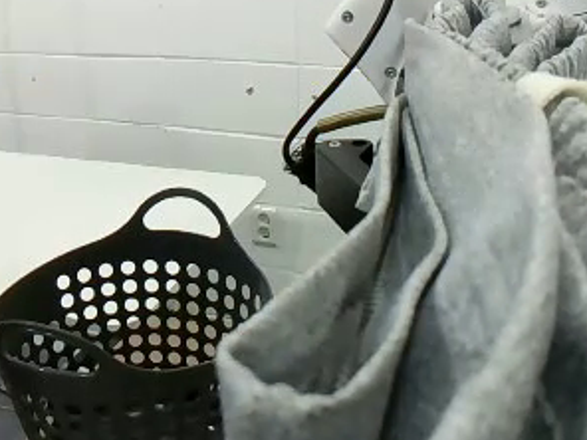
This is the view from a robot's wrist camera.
### Tell me the distance from the viewpoint to pixel (102,20). (in cm) Leave out the unit.
181

### What's the depth of pixel (30,286) in this frame, in cm? Leave out the unit.
61

### Give the 3D distance separating pixel (90,199) and pixel (133,137). (in cm) Leave out the unit.
65

### How far is it from pixel (30,286) over to pixel (244,155), in cm? Leave out the unit.
124

### Tell me the distance from the viewpoint to pixel (244,155). (in cm) Leave out the unit.
182

### What is the depth value of pixel (32,111), in cm? Leave out the unit.
197

### how far pixel (32,111) from pixel (165,129)
(in cm) Leave out the unit.
44

